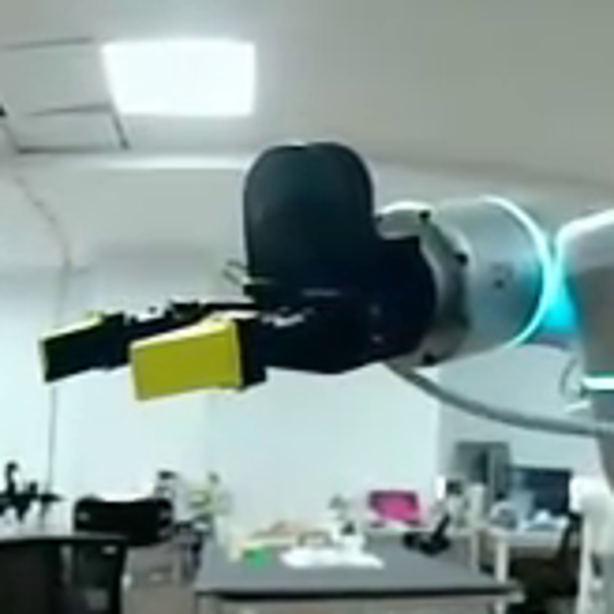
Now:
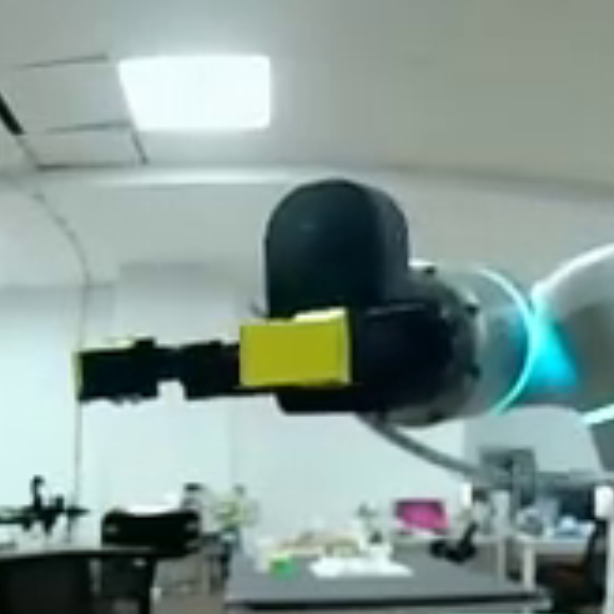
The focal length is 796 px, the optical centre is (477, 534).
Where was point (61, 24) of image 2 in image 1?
[47, 5]
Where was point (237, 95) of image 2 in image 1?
[221, 80]
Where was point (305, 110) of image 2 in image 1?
[288, 96]
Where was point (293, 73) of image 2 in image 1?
[277, 58]
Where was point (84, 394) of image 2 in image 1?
[53, 371]
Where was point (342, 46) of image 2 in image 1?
[327, 33]
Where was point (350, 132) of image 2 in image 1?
[332, 117]
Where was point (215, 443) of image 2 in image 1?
[189, 431]
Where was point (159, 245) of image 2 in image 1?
[138, 230]
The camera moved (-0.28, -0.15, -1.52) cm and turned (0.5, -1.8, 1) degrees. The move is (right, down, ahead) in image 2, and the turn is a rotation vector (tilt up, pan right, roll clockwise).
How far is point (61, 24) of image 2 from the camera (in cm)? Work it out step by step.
Same point in image 1: (47, 5)
Lens distortion: too large to triangulate
Estimated depth ≈ 174.1 cm
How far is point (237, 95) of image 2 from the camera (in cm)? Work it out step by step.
Same point in image 1: (221, 80)
Lens distortion: too large to triangulate
Estimated depth ≈ 232.1 cm
